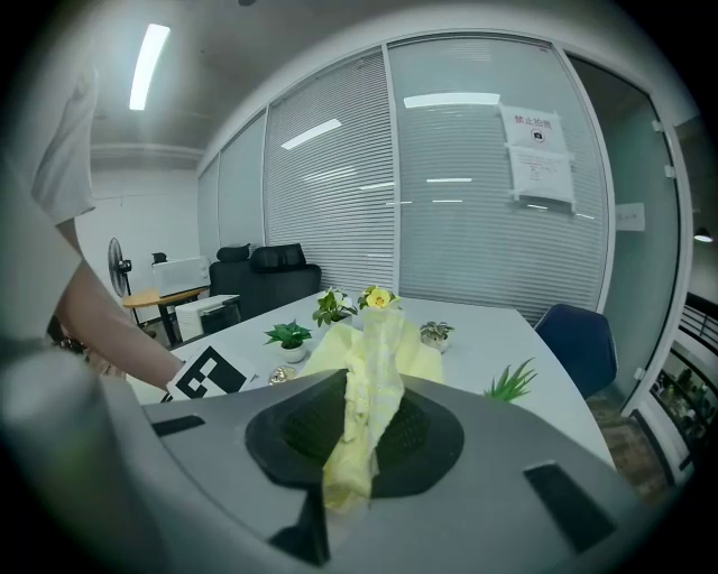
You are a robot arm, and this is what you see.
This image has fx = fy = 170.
I'm wondering how far the surface at (x=495, y=303) is from the yellow cloth at (x=366, y=380). Report lengths in inches. Format: JSON Answer: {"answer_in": 33.2}
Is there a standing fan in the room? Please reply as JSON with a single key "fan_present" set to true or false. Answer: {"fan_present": true}
Please report the distance between the lens and the yellow cloth at (x=366, y=380). Report lengths in inches. Format: JSON Answer: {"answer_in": 3.8}
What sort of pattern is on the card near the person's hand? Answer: It has a blocky black-and-white pattern, like a square printed marker.
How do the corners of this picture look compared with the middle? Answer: The corners fade to black around a rounded, fisheye-style view, while the middle is bright enough to see clearly.
